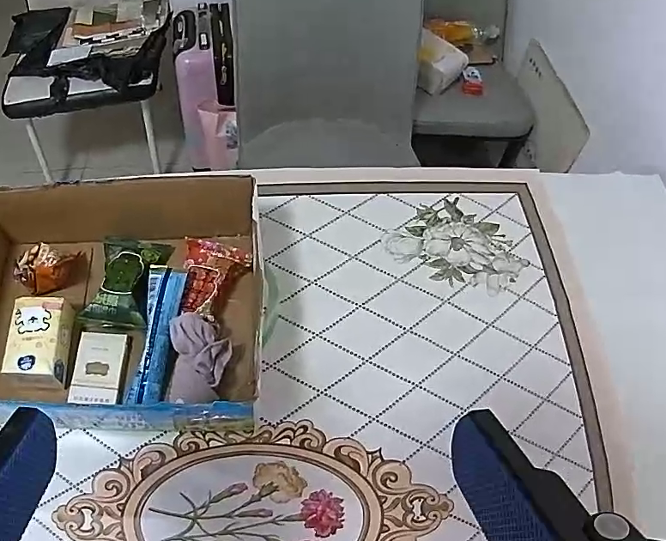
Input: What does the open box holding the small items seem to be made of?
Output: It seems to be made of cardboard.
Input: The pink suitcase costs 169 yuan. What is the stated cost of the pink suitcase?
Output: The pink suitcase costs 169 yuan.
Input: How far is the flower medallion at <252, 523> away from the spot at pixel <438, 38> (m)?
Output: 1.220
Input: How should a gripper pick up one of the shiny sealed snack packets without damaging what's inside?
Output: Grip gently, without squeezing hard.
Input: Please give distance of the white box at <98, 364> from the red packet at <214, 270>. Measure in m.
Output: 0.165
Input: If I'm looking through this camera, how far away is the spot at pixel <503, 226> (m)?
Output: 0.703
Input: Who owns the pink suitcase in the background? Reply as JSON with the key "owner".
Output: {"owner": "can't tell from the photo"}
